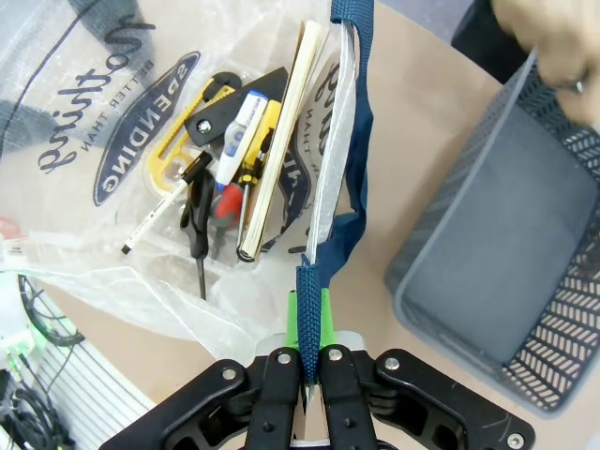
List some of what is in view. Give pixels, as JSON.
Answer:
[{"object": "white marker", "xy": [239, 135]}]

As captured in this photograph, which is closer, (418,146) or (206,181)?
(206,181)

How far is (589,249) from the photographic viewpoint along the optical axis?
0.987 feet

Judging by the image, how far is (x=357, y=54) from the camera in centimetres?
10.3

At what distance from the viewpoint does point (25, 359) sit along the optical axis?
1.782 feet

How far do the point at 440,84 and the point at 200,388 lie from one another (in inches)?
14.57

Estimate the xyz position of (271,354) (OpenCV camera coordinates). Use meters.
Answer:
(-0.010, 0.040, 0.106)

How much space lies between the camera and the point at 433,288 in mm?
365

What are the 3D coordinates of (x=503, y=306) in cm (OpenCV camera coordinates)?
(24.6, 9.0, 35.5)

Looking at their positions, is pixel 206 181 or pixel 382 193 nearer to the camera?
pixel 206 181

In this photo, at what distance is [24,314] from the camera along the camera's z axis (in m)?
0.557

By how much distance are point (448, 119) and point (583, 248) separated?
23.4cm

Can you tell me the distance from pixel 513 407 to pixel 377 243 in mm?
301

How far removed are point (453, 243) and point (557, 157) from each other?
0.582 feet

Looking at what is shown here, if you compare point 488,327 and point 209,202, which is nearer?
point 209,202

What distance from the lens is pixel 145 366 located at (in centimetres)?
38.8

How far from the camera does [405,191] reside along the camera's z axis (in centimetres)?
36.1

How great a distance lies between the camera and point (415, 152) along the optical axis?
35.2cm
